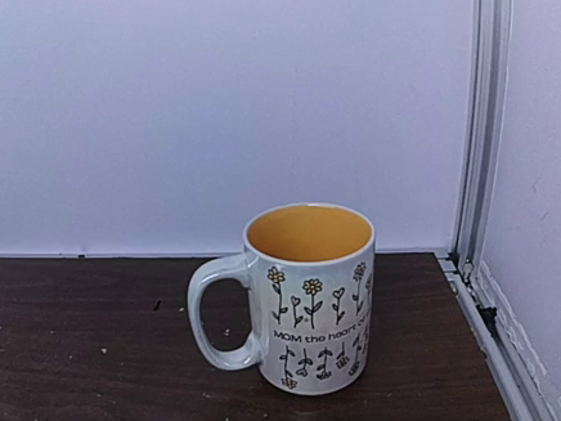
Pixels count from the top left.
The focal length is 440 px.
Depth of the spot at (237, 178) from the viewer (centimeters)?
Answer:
About 49.0cm.
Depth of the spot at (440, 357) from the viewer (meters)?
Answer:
About 0.330m.
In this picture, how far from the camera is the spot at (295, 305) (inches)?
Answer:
About 10.2in.
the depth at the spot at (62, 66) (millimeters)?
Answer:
About 444mm.
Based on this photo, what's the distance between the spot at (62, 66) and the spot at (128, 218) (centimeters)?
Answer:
About 20.0cm.
